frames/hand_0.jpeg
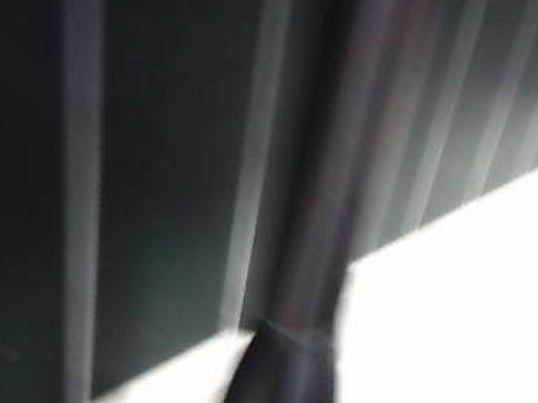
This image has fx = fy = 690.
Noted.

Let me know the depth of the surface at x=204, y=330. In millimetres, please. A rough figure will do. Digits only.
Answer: 305
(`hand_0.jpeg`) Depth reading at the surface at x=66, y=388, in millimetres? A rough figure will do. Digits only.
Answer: 249
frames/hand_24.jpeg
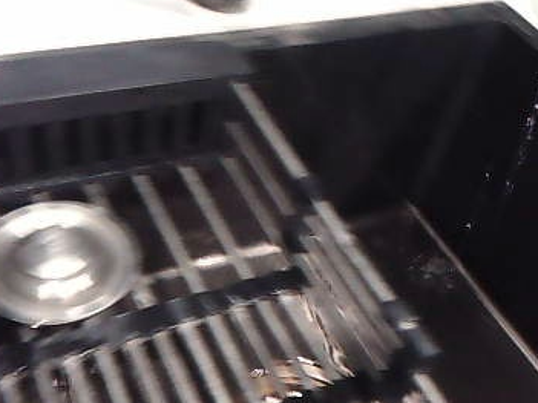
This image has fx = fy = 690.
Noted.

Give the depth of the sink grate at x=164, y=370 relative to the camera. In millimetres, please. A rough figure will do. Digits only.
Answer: 373
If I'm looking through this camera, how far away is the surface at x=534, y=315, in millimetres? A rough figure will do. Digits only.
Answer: 581
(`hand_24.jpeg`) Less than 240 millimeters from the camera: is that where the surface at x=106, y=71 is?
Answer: No
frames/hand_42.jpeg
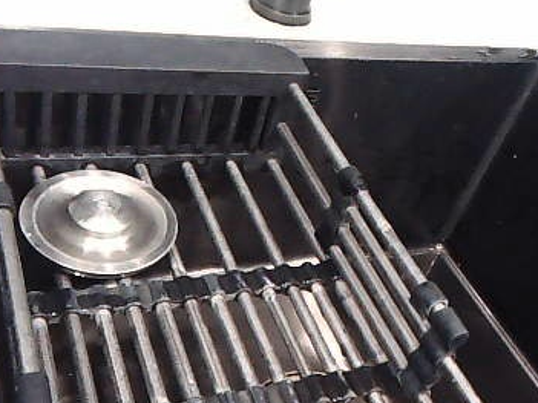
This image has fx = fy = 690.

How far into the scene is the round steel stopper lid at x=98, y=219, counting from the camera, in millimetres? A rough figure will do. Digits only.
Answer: 392
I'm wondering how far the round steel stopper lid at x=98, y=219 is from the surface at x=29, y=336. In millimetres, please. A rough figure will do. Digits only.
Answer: 129
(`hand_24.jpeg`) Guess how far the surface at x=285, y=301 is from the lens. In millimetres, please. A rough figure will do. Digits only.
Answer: 413
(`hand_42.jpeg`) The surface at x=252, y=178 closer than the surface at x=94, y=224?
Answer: No
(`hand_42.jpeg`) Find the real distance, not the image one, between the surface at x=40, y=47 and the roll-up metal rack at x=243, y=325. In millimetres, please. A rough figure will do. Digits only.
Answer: 198
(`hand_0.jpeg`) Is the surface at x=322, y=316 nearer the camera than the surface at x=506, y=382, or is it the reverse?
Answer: surface at x=322, y=316
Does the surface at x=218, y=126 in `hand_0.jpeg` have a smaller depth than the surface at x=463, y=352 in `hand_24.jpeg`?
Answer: Yes
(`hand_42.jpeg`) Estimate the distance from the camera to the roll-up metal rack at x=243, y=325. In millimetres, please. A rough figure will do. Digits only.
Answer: 395
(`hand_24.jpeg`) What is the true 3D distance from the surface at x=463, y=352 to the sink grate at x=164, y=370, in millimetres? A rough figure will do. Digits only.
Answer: 303
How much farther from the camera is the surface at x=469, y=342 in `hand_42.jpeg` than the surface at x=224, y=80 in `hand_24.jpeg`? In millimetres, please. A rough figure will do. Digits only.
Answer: 167
